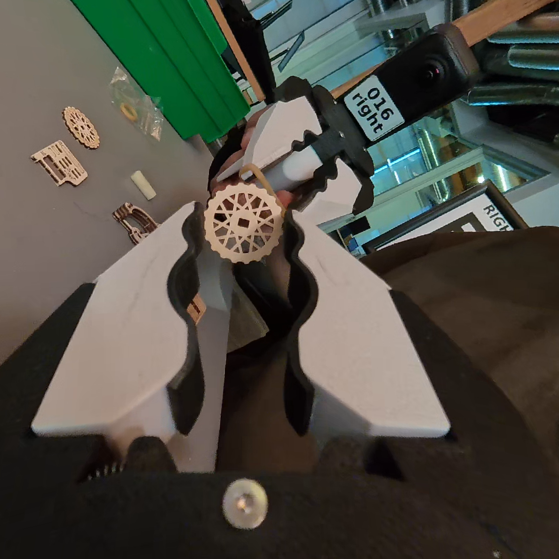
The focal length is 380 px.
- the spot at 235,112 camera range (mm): 468
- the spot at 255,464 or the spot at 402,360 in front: spot at 402,360
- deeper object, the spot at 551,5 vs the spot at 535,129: spot at 535,129
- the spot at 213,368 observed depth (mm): 314
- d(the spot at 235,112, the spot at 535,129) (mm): 3950
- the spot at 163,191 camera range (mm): 361
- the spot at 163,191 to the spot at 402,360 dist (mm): 333
